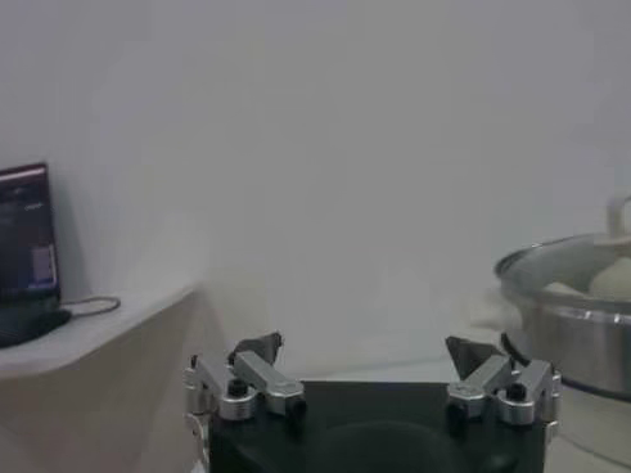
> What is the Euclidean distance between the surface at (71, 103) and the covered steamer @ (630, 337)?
approximately 920mm
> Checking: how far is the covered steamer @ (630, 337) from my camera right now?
approximately 273mm
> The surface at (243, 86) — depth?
approximately 753mm
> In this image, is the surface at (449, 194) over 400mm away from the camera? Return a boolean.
true
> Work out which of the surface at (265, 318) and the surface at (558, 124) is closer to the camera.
the surface at (558, 124)
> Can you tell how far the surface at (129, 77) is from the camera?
approximately 792mm
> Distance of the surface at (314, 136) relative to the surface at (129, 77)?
approximately 358mm
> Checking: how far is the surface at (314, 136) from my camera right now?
approximately 738mm
